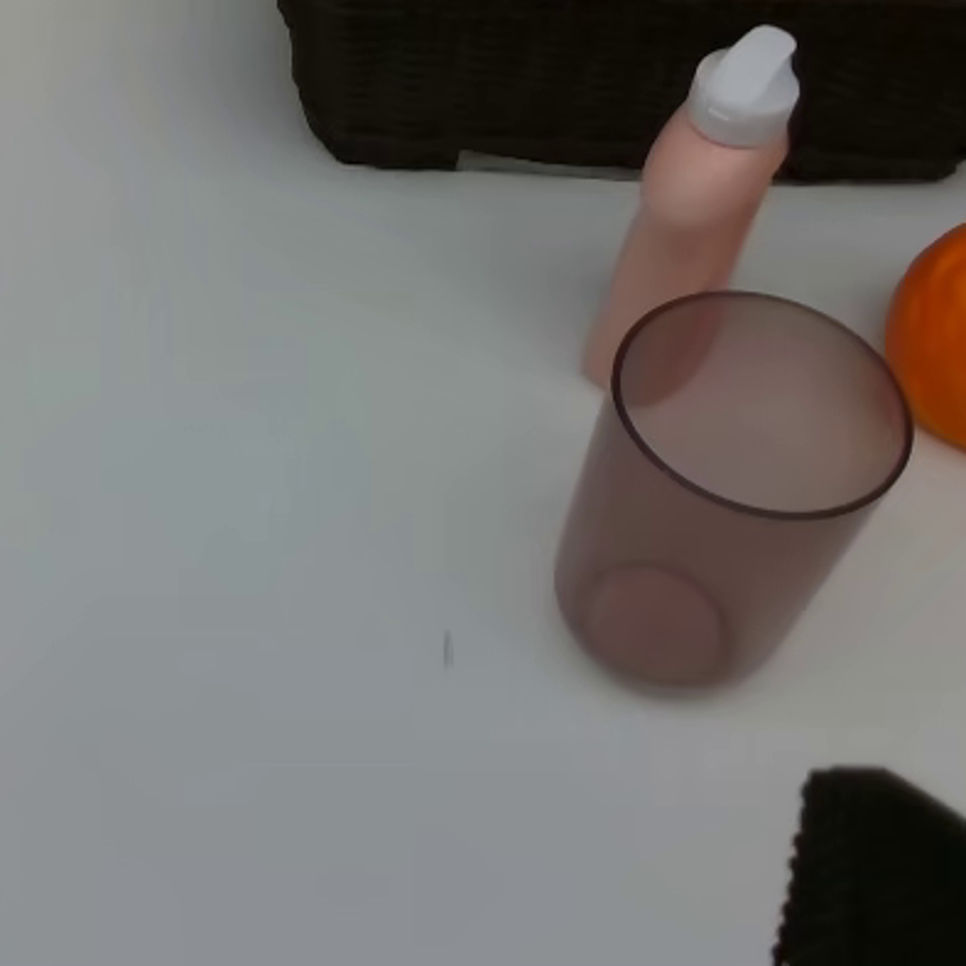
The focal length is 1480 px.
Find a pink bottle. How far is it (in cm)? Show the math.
Position in the image: (699, 194)
Edges: (642, 185), (746, 232)
Size in pixels = √((746 − 642)² + (232 − 185)²) = 114 px
Real size ≈ 3.2 cm
Depth = focal length × real size ÷ size in pixels = 1480 × 3.2 ÷ 114 = 41.5 cm
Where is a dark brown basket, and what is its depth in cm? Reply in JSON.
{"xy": [577, 99], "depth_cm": 49.2}
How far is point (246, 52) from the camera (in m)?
0.560
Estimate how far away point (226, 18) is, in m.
0.571
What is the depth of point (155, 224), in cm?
50.6
